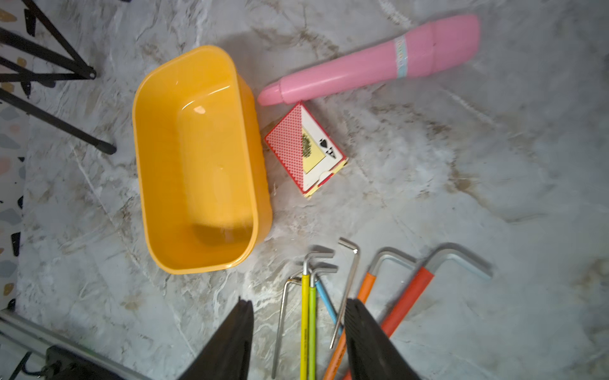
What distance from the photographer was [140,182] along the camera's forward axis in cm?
28.0

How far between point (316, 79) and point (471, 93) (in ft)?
0.542

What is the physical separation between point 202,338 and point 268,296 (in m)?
0.132

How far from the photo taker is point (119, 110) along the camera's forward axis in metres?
0.388

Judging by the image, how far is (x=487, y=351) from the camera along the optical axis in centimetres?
21.4

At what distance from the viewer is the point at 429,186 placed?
234 mm

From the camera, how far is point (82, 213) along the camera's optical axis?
410 millimetres

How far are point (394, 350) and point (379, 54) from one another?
0.787 feet

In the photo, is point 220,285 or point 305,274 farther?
point 220,285

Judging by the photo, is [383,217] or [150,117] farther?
[150,117]

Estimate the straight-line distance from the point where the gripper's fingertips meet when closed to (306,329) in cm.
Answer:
19.8

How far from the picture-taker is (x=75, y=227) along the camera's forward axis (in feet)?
1.361

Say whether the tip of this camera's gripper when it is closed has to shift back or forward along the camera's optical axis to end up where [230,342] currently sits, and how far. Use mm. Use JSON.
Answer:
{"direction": "back", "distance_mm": 26}

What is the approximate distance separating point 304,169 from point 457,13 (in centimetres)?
22.9

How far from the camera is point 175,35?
35.4 centimetres

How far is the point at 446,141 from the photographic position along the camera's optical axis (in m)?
0.231

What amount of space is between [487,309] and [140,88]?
476 mm

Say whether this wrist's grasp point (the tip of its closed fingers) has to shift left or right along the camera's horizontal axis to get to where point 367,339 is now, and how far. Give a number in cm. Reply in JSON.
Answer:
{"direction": "right", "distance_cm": 2.2}

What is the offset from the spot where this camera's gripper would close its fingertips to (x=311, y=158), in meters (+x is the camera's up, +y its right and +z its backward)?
(0.085, 0.013, -0.160)

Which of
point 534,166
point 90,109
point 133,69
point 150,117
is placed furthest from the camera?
point 90,109

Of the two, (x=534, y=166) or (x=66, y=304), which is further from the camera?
(x=66, y=304)

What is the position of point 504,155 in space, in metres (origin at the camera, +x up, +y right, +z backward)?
(0.032, 0.206, -0.215)

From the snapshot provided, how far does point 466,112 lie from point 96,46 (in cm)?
62.2

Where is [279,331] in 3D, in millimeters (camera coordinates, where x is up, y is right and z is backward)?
(-173, -28, -279)

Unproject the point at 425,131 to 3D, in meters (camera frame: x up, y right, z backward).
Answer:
(0.060, 0.139, -0.237)

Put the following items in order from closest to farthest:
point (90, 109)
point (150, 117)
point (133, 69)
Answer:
point (150, 117) → point (133, 69) → point (90, 109)

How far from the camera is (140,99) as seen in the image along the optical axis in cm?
29.3
